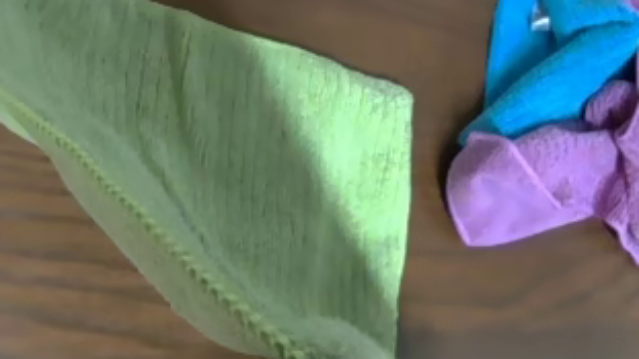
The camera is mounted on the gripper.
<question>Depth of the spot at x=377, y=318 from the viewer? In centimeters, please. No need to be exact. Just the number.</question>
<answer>36</answer>
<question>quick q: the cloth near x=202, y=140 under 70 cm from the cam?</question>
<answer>yes</answer>
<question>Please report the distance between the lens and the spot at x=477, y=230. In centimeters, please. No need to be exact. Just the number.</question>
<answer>40</answer>
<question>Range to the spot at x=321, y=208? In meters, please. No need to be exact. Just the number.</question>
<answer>0.35</answer>
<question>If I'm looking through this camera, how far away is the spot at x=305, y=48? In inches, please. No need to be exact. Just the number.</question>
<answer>15</answer>
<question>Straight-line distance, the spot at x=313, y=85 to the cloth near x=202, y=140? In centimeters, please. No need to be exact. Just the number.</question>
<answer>7</answer>
